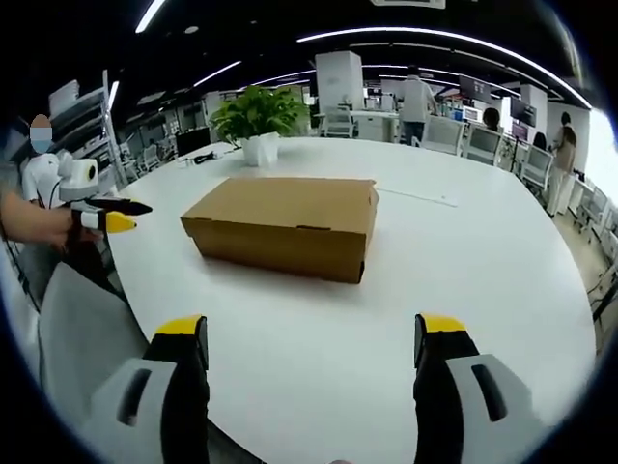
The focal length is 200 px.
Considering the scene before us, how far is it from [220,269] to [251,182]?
0.578 feet

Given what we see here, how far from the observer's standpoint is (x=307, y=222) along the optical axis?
0.815ft

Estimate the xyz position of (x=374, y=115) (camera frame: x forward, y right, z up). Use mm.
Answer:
(2655, 977, 1731)

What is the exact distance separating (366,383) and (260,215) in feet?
0.82

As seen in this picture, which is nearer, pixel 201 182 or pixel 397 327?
pixel 397 327

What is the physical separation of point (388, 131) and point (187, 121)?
235.37 inches

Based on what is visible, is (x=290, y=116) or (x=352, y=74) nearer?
(x=290, y=116)

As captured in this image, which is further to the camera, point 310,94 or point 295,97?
point 310,94

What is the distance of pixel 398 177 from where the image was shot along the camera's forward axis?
1.897 feet

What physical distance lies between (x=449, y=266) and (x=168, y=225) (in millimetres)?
663

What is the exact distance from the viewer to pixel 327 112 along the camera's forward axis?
3.06m

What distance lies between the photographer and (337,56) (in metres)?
3.77

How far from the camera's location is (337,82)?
422.7cm

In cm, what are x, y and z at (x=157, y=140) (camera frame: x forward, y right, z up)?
(446.6, -462.5, 268.3)

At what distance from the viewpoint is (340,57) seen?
12.355 feet

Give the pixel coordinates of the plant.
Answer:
(257, 122)

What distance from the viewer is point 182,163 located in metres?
1.15

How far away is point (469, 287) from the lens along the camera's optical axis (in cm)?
23.5
